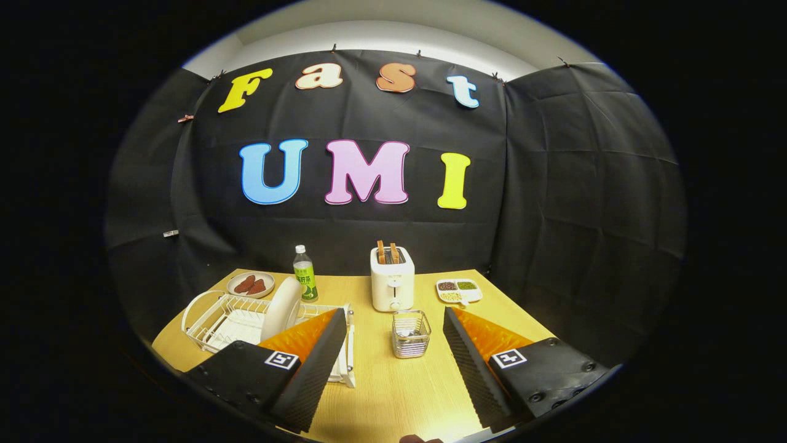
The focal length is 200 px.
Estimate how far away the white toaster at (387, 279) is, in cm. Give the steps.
Actual size ≈ 11.4 cm
Edge pixels: (371, 280), (414, 278)
Apparent size = √((414 − 371)² + (280 − 278)²) = 43 px
Depth = focal length × actual size ÷ apparent size = 200 × 11.4 ÷ 43 = 53.0 cm
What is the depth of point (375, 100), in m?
0.72
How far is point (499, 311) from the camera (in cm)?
53.2
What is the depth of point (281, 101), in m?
0.61
